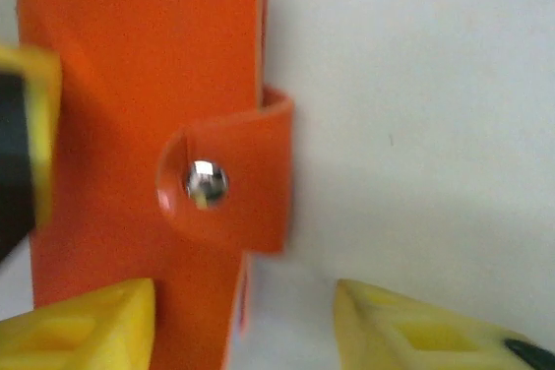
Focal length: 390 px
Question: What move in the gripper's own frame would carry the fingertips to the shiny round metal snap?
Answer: 0.009 metres to the left, then 0.030 metres up, then 0.004 metres forward.

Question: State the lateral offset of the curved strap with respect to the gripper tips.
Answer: 0.002 metres to the right.

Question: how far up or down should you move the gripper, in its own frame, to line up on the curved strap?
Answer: 0.025 metres up.

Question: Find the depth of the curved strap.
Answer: Roughly 0.084 metres.

